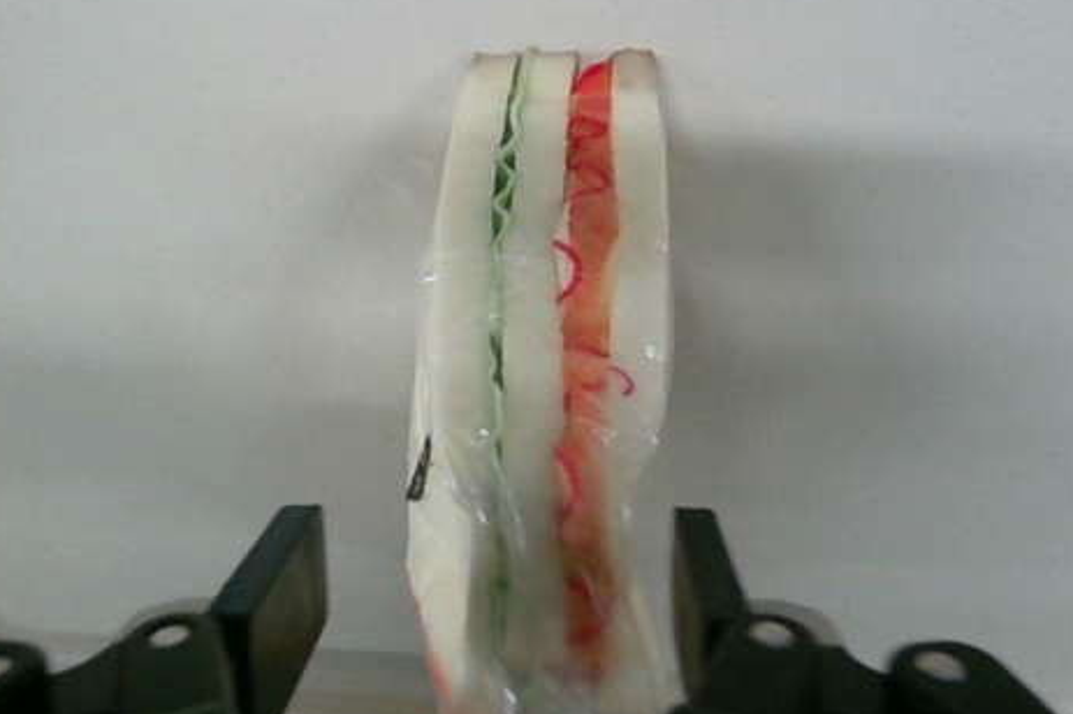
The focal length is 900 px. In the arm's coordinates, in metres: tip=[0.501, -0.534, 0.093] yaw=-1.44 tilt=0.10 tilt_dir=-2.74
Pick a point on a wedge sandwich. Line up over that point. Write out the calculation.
Wedge sandwich: pixel (543, 406)
Spot straight below the gripper: (502, 543)
Gap right in the picture ≈ 0.007 m
Gap up in the picture ≈ 0.025 m
Picture right, in the arm's axes = (cos(yaw), sin(yaw)) = (cos(-1.44), sin(-1.44)) = (0.130, -0.991)
Picture up, in the arm's axes = (-sin(yaw), cos(yaw)) = (0.991, 0.130)
Move = gap right × picture right + gap up × picture up = 0.007 × (0.130, -0.991) + 0.025 × (0.991, 0.130) = (0.026, -0.004) m
Target = tip + move = (0.501, -0.534) + (0.026, -0.004) = (0.527, -0.538) m
Length of the move = √(0.026² + (-0.004)²) = 0.026 m
Lined up before the move (within 0.02 m)? 0.026 ≥ 0.02, so no
